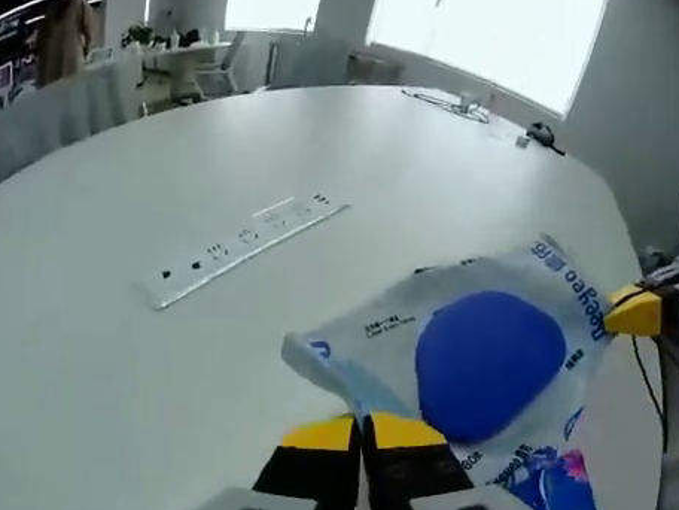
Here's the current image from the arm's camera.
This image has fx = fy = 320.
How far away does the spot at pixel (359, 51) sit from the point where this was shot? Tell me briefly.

Depth: 238.9 centimetres.

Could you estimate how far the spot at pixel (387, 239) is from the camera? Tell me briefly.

Roughly 39.3 centimetres from the viewpoint.

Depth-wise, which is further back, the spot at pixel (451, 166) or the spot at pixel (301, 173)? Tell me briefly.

The spot at pixel (451, 166) sits farther back.

